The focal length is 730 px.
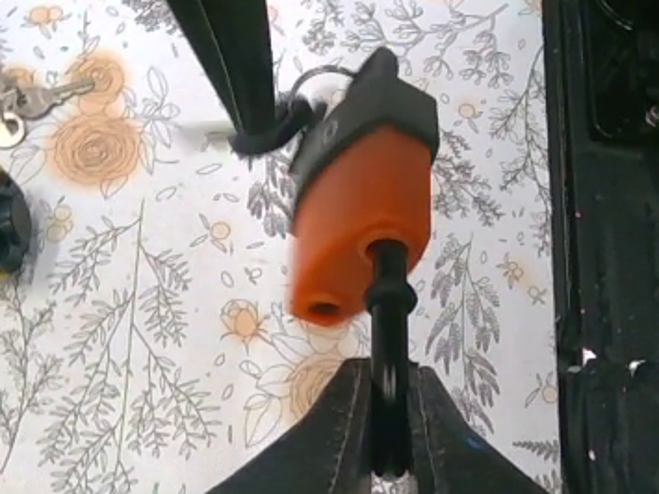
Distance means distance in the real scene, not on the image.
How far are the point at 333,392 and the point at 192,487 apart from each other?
0.217m

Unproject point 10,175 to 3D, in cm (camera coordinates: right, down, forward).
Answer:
(-14.6, -3.2, 35.0)

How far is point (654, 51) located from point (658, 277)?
14.0 cm

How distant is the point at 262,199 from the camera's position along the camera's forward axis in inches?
14.61

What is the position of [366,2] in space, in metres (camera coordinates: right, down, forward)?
(0.022, -0.139, 0.423)

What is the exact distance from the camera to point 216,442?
32.3 cm

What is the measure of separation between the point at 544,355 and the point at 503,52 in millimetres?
178

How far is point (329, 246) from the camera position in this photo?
148 mm

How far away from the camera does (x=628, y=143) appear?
39.5cm

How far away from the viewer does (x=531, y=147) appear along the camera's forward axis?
390 mm

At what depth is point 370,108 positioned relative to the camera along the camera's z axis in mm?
158

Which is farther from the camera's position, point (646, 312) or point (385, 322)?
point (646, 312)

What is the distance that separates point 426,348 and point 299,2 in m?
0.210

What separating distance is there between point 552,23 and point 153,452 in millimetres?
320

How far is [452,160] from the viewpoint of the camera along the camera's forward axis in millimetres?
385

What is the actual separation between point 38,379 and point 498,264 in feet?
0.728

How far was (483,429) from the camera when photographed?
32.8cm

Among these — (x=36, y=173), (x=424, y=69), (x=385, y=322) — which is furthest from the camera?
(x=424, y=69)

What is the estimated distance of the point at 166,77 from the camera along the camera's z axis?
0.397m

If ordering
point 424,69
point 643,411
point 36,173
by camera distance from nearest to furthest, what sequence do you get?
1. point 643,411
2. point 36,173
3. point 424,69

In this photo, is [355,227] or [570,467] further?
[570,467]

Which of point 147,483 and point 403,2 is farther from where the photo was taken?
point 403,2

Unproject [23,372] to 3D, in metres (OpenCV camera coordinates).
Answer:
(-0.135, 0.056, 0.333)
